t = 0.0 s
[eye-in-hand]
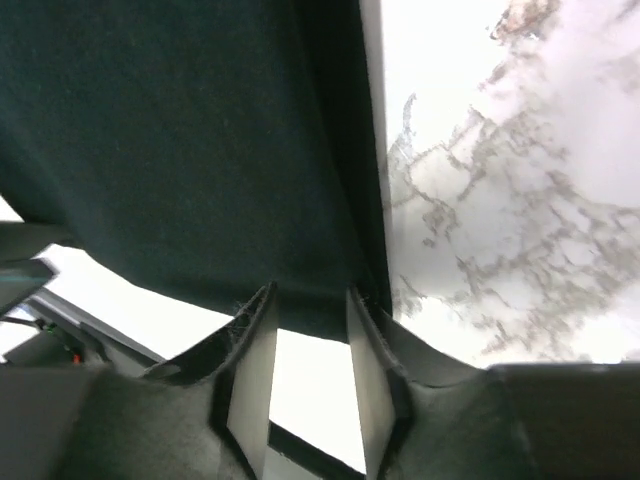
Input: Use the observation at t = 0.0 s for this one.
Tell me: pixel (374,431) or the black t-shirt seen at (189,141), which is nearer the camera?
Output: Pixel (374,431) is the nearer one.
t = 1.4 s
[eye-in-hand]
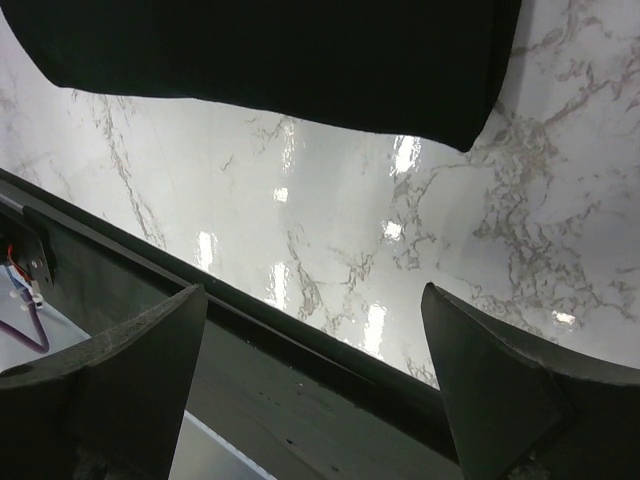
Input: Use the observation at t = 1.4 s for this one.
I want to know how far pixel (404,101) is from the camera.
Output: Depth: 0.139 m.
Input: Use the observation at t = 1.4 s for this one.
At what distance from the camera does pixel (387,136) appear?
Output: Its depth is about 0.155 m.
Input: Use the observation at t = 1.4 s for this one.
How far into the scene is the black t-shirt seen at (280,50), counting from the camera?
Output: 0.156 m or so.
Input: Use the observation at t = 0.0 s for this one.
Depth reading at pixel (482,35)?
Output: Roughly 0.088 m from the viewpoint.
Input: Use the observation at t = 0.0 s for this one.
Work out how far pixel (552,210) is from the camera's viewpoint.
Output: I'd say 0.098 m.
